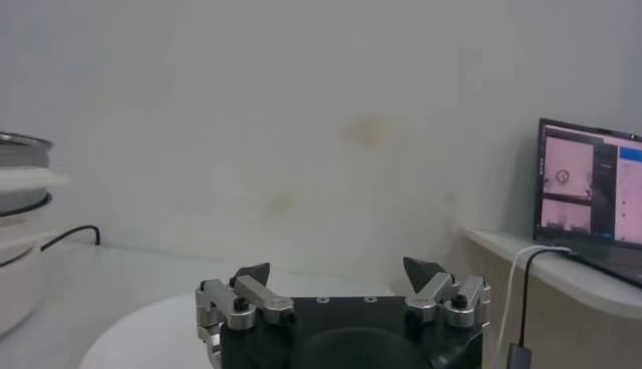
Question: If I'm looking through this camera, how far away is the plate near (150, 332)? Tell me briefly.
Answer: Maybe 40.7 cm.

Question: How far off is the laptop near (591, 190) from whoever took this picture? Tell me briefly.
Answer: Estimated at 67.7 cm.

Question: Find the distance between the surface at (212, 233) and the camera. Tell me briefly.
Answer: Around 69.2 cm.

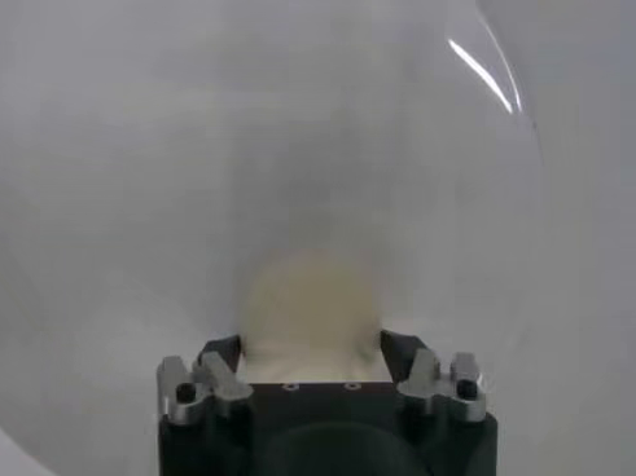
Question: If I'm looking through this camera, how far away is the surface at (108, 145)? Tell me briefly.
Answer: Maybe 20.1 cm.

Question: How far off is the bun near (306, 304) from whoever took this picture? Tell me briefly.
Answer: Estimated at 23.1 cm.

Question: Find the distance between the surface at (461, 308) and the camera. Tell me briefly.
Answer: Around 26.3 cm.

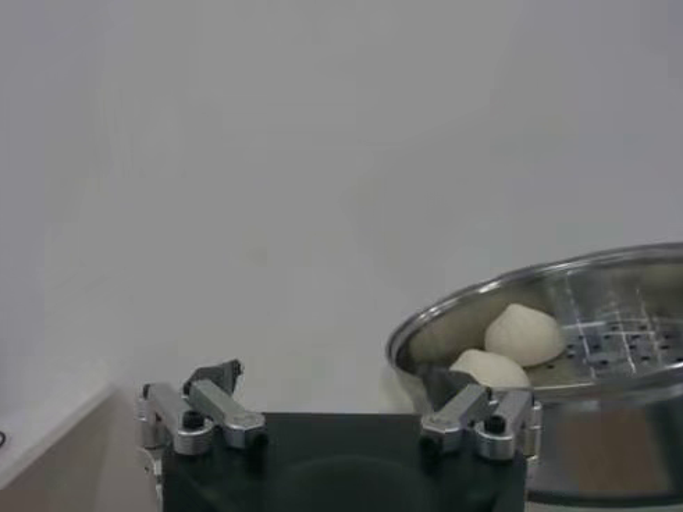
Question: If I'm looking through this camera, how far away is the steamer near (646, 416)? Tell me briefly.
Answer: Maybe 25.8 cm.

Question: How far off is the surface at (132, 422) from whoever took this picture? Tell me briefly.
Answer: Estimated at 71.0 cm.

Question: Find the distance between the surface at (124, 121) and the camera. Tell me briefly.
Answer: Around 65.6 cm.

